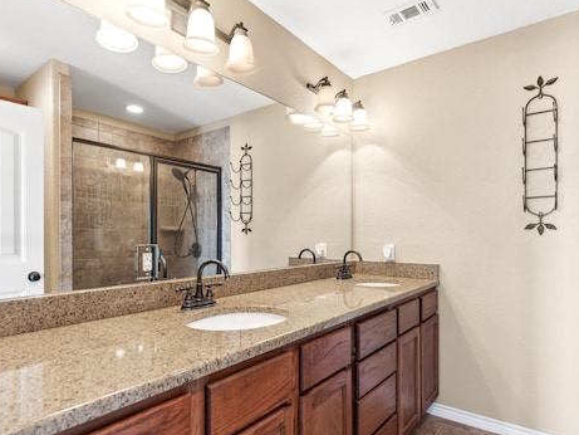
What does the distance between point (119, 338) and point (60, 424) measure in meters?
0.44

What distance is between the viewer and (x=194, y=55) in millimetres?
1702

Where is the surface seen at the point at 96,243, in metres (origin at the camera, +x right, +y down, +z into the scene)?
(-0.70, 0.09, 1.29)

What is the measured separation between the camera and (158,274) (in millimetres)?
1476

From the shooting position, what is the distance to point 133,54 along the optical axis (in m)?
1.47

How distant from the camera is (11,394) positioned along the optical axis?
2.18 ft

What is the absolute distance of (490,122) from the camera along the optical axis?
7.87 ft

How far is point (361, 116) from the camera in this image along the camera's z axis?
2.68 metres

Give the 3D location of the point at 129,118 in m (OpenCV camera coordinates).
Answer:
(-0.63, -0.38, 1.43)

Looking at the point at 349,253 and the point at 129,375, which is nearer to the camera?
the point at 129,375

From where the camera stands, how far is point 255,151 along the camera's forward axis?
6.82 ft

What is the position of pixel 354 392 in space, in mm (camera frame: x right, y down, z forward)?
(264, 721, 1517)

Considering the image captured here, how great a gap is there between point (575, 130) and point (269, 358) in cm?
212

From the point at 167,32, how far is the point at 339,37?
3.94 ft

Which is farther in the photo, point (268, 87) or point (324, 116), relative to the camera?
point (324, 116)

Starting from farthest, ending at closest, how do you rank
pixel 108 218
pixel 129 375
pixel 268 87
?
pixel 268 87, pixel 108 218, pixel 129 375

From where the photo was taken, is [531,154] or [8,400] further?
[531,154]

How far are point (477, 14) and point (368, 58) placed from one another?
688mm

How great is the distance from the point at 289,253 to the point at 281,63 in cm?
115

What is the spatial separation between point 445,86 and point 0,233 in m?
2.58

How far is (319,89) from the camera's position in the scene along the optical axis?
8.05ft

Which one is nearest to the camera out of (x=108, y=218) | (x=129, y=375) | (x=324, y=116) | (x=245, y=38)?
(x=129, y=375)

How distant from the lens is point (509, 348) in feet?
7.50
